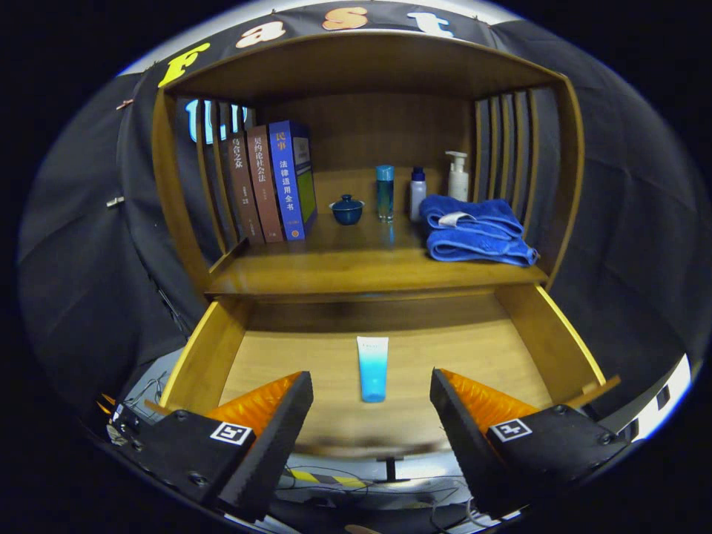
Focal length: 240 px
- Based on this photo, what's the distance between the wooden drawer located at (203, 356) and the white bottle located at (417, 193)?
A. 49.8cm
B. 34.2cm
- A
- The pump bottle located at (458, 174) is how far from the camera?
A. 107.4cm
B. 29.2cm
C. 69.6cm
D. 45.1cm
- D
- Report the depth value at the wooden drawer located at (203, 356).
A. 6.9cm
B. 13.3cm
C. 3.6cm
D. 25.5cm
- D
